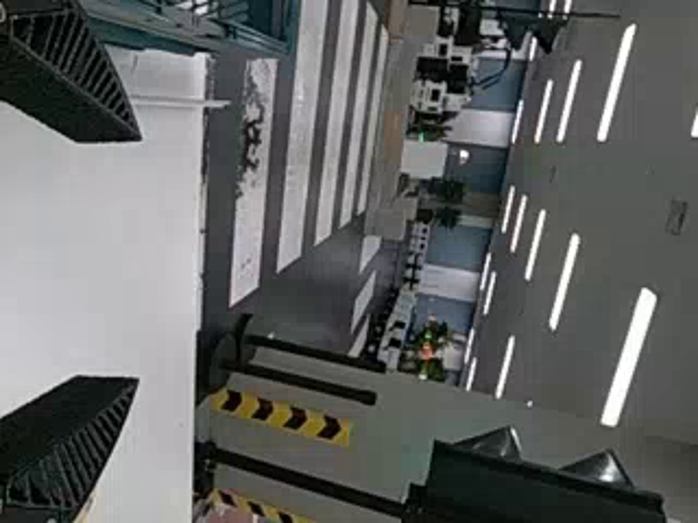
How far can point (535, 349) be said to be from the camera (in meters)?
7.08

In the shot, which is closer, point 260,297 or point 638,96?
point 260,297

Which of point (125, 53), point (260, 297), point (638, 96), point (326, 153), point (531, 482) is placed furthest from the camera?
point (638, 96)

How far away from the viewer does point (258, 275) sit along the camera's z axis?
9.738 ft

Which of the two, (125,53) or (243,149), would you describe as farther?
(243,149)

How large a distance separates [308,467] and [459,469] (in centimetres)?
113.5

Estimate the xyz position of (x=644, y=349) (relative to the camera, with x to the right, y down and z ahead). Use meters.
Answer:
(2.214, 0.667, 3.761)

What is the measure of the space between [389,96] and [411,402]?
4.88 m

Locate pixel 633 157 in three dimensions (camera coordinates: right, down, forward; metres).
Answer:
(2.690, -0.988, 4.727)

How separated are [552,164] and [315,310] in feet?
18.39

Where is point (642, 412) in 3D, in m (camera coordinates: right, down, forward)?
(2.099, 1.093, 3.590)

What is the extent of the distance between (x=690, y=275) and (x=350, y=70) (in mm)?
3053

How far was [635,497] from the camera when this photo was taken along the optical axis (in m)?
1.58

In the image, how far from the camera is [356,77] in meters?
4.59

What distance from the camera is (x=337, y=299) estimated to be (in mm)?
5695

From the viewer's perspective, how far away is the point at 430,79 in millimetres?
8542

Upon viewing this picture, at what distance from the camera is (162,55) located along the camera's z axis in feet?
1.58

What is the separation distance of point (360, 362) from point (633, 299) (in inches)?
103.50

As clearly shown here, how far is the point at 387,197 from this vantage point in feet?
24.25

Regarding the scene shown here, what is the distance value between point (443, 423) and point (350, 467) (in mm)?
580

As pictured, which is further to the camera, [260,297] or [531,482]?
[260,297]

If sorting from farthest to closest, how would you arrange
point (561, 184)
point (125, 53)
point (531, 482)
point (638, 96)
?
point (561, 184) → point (638, 96) → point (531, 482) → point (125, 53)

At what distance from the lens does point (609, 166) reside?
5390mm
